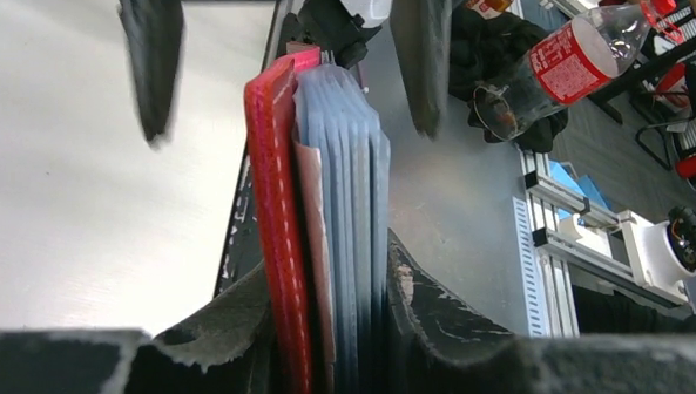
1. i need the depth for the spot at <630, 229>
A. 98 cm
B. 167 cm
A. 98 cm
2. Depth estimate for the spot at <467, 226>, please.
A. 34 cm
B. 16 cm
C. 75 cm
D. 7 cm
C. 75 cm
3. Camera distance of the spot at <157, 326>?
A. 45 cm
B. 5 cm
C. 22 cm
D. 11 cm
A. 45 cm
